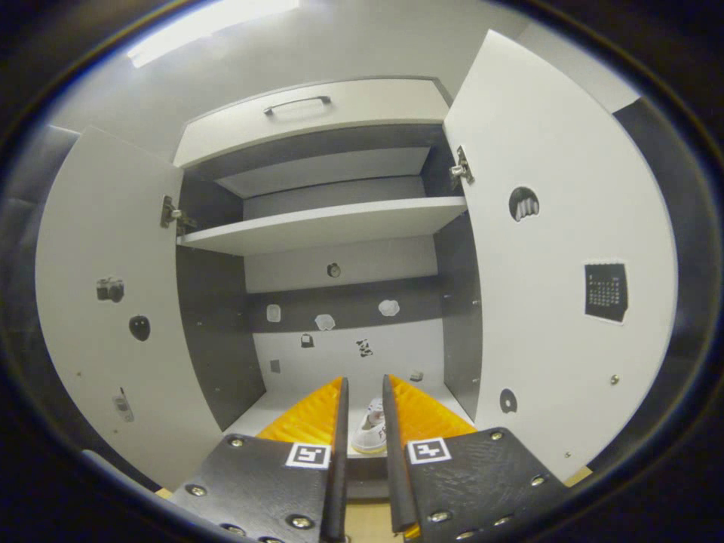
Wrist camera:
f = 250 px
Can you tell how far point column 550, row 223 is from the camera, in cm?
It's 14.8 cm away.

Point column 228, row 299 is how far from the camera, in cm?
About 48.2 cm.

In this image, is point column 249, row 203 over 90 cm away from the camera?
No.

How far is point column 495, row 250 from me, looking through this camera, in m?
0.253 m from the camera.

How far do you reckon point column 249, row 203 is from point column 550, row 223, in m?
They're about 0.653 m apart.

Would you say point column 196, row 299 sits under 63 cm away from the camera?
Yes.

